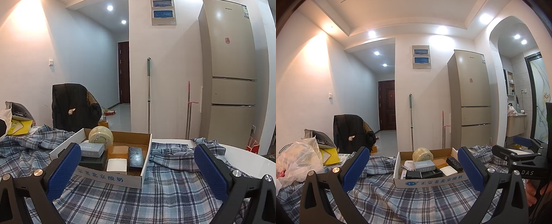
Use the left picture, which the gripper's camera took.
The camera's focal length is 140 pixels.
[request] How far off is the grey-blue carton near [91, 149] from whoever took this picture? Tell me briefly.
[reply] Maybe 30.5 cm.
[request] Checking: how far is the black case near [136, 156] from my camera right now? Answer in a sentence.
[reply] The black case near [136, 156] sits about 31.5 cm away.
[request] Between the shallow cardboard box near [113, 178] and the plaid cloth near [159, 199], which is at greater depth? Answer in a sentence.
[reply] My answer is the shallow cardboard box.
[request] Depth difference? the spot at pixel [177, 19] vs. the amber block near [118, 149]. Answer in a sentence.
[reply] It's 102.8 cm deeper.
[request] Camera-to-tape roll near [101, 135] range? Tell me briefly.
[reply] Estimated at 35.1 cm.
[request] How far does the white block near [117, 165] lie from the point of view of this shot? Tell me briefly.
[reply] Approximately 29.1 cm.
